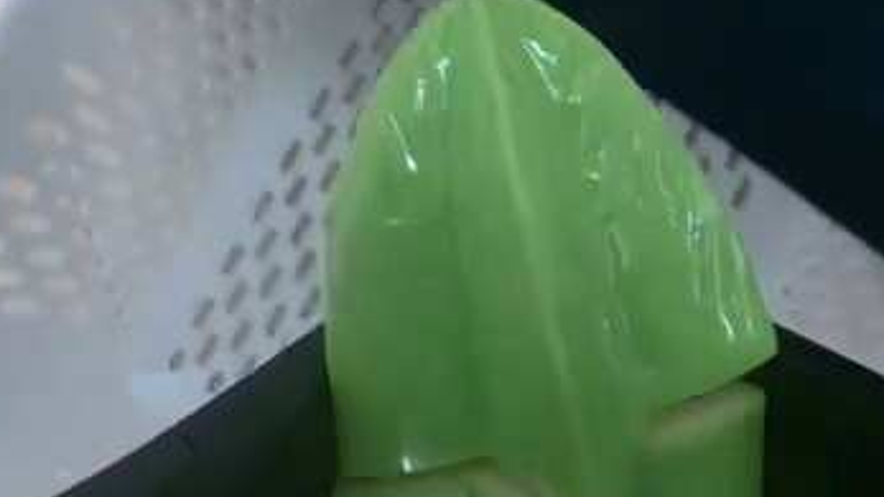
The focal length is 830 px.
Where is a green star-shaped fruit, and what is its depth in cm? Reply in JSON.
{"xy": [533, 317], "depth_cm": 8.4}
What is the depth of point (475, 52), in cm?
8.4
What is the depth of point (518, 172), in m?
0.083
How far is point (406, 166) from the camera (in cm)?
8.6
